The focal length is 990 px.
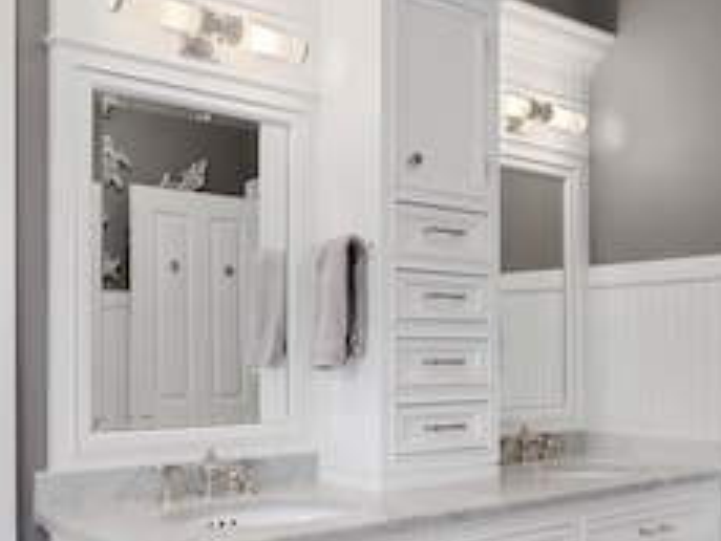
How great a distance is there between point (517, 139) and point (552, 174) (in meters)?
0.21

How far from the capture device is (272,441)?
279 centimetres

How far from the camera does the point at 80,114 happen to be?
2.53 metres

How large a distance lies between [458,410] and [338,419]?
338 mm

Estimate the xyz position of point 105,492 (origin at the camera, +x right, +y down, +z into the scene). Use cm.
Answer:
(-61, 55, 250)

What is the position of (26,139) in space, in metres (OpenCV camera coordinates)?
(-0.76, -0.30, 2.47)

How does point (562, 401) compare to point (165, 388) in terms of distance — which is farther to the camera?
point (562, 401)

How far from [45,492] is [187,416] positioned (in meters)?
0.41

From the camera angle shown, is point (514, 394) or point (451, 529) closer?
point (451, 529)

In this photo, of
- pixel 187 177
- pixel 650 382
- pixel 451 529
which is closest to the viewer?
pixel 451 529

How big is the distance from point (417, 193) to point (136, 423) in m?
0.95

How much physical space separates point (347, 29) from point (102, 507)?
140 cm

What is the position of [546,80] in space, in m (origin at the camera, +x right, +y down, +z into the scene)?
(0.67, -0.67, 3.50)

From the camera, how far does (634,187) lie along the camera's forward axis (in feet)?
11.3

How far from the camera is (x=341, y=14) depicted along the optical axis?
2813 mm

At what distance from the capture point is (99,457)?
2509mm

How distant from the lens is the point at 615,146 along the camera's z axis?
3.53 metres

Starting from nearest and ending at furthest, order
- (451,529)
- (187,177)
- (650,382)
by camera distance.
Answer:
(451,529) < (187,177) < (650,382)

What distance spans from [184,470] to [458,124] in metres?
1.20

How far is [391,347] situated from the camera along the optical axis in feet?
8.78

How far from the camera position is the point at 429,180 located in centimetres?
278

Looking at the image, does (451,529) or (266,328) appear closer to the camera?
(451,529)

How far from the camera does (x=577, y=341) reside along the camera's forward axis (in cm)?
352
